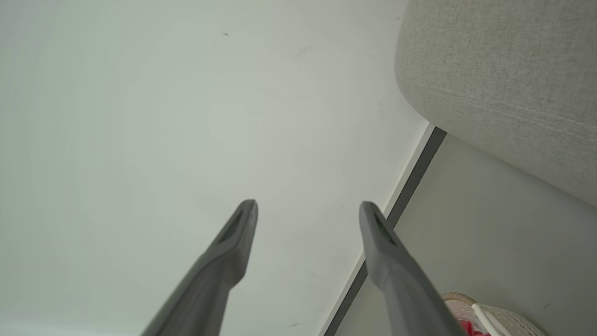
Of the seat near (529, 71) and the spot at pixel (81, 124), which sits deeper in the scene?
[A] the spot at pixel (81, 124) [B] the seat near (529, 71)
A
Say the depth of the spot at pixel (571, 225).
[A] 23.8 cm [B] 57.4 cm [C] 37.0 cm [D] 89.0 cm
C
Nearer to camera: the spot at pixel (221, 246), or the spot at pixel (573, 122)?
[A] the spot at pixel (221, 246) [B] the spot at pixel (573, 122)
A
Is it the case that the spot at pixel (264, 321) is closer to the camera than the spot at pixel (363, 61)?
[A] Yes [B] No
B
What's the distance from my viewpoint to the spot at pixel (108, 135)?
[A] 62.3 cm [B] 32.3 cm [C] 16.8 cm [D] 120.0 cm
A
